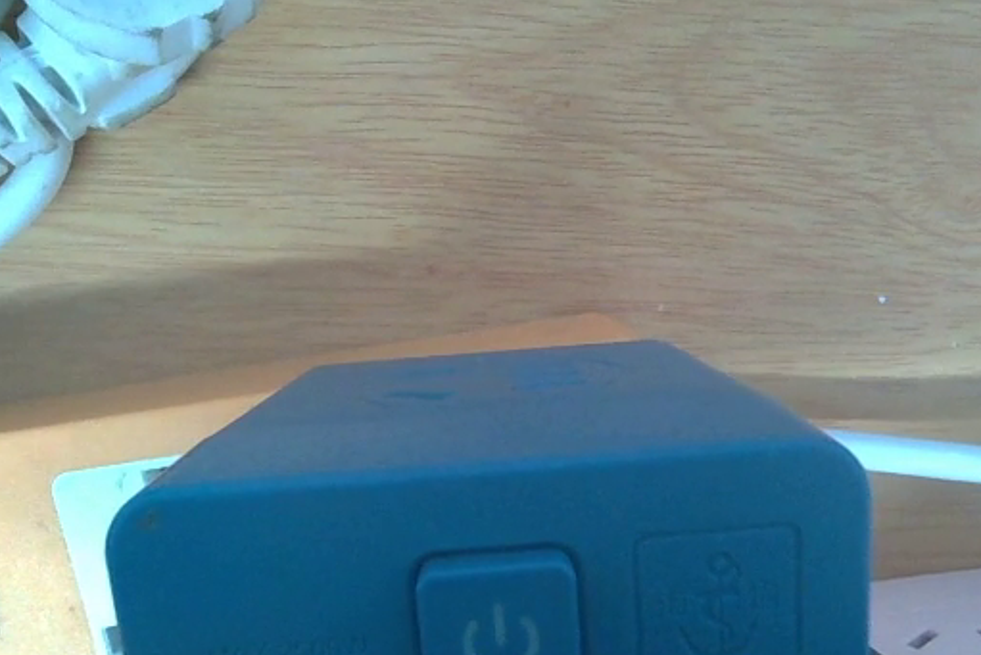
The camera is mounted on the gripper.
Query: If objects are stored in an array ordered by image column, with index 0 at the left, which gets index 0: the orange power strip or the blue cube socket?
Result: the orange power strip
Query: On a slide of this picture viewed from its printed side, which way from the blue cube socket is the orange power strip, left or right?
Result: left
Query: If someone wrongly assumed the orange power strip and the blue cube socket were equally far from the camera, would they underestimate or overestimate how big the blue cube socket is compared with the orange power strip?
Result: overestimate
